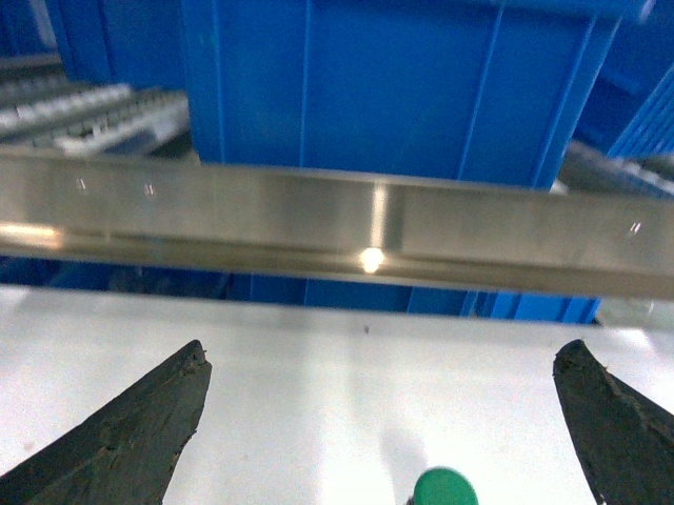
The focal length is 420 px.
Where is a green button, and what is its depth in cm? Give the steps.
Position in the image: (440, 486)
Edge pixels: (415, 486), (471, 486)
Size in pixels = 471 - 415 = 56 px
Real size: about 3.2 cm
Depth = focal length * real size / size in pixels = 420 * 3.2 / 56 = 24.0 cm
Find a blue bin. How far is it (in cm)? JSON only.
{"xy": [113, 41], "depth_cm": 73.8}
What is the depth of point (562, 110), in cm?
32.8
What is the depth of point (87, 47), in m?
0.749
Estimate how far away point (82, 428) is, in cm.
7.2
